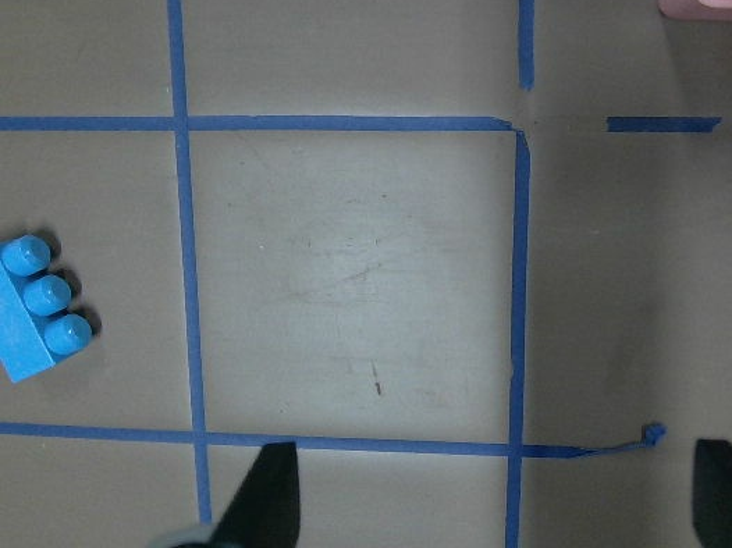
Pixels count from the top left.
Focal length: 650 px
TCP to the blue block along tool axis: 29.0 centimetres.
the blue block offset from gripper (L/R): 30.3 centimetres left.
